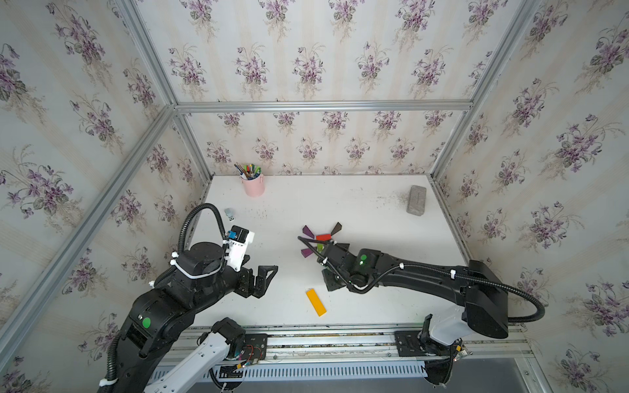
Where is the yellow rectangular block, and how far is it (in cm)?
(319, 308), 82.0 cm
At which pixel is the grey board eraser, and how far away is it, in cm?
(417, 196), 110.4 cm
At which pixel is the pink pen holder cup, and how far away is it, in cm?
(253, 190), 112.9 cm
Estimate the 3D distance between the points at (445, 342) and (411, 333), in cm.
16.1
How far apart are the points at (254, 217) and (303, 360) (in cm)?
57.5
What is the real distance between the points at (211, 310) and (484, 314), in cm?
52.9
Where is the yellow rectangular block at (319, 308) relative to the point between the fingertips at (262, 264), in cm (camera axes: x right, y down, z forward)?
14.8, 20.8, 20.7
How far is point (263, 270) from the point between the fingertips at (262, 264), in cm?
10.3
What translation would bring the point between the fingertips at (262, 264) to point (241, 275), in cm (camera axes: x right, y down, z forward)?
-2.0, -0.4, -10.2
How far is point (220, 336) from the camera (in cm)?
63.1
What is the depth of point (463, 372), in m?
0.708
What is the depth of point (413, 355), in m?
0.726
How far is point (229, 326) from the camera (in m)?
0.660
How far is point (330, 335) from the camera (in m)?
0.778
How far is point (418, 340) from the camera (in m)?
0.751
